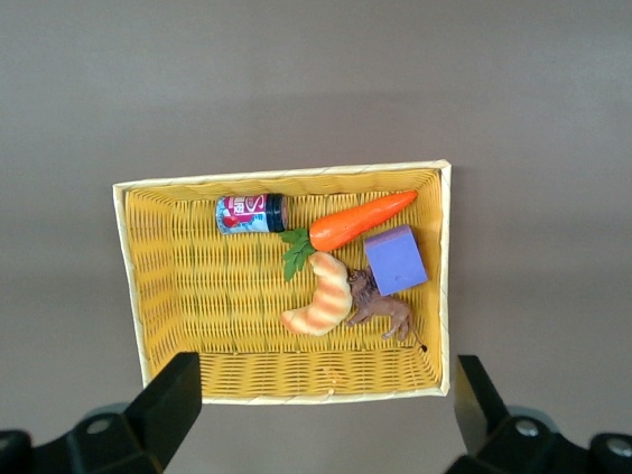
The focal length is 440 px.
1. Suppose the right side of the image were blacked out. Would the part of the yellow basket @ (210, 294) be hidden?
no
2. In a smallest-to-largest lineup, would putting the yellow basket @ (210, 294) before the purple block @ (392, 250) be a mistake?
yes
